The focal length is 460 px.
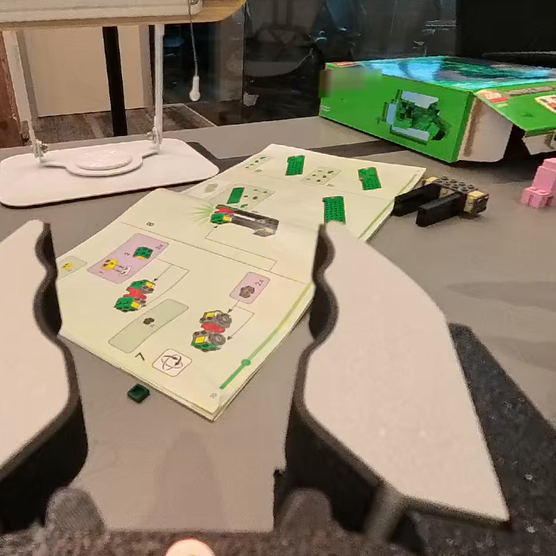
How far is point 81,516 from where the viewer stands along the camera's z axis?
55 millimetres

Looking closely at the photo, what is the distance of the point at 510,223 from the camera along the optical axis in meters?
0.419

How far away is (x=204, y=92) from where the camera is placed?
4.012m

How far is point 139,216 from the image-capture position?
0.356m

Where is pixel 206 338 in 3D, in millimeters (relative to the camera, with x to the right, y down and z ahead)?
(-44, 33, 253)

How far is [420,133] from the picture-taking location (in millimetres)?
558

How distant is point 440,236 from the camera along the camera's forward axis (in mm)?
389

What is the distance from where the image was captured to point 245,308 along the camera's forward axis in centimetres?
28.1

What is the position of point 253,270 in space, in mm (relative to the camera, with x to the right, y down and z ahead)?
(-21, -6, 306)

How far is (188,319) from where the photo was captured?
26.7 centimetres

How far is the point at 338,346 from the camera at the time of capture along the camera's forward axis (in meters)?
0.089

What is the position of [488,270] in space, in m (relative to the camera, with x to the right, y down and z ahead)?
(0.135, -0.007, 0.350)
